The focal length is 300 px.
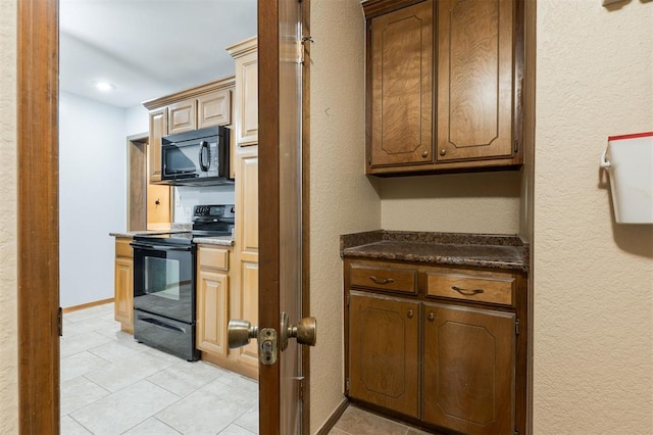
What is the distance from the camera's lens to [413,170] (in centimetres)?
185

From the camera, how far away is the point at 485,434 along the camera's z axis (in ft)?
4.56

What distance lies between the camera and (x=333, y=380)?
5.33 feet

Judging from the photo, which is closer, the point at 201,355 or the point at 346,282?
the point at 346,282

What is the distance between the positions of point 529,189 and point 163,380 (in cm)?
249

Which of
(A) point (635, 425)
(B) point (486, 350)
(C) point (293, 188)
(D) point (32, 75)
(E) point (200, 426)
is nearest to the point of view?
(D) point (32, 75)

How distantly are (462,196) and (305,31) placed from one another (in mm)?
1384

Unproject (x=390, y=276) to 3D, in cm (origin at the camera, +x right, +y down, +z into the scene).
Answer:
(34, 31, 161)

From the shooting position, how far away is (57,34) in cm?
51

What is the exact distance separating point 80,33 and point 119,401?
265 cm

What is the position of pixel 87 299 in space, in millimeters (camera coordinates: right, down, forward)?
(-2887, 991, 3656)

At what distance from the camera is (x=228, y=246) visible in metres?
2.13

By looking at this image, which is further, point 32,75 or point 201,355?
point 201,355

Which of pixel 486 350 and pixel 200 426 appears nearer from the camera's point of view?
pixel 486 350

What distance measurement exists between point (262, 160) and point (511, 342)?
1.40m

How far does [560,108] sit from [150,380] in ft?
9.03

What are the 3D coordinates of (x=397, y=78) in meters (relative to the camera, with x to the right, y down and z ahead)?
(0.43, -0.85, 1.85)

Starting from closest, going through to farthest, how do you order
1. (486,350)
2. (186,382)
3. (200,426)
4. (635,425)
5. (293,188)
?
(293,188)
(635,425)
(486,350)
(200,426)
(186,382)

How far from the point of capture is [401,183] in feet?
7.22

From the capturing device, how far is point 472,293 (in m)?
1.41

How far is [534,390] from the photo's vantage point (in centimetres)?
118

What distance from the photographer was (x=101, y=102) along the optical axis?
379cm

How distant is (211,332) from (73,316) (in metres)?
2.34
